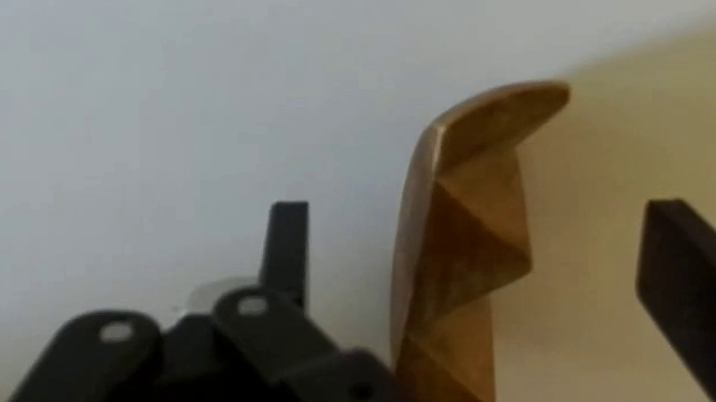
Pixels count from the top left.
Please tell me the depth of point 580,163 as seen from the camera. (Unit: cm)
About 19.2cm
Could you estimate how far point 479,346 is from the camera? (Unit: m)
About 0.193m
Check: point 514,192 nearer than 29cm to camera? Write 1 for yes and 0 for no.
1
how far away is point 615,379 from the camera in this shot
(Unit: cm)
About 21.8cm
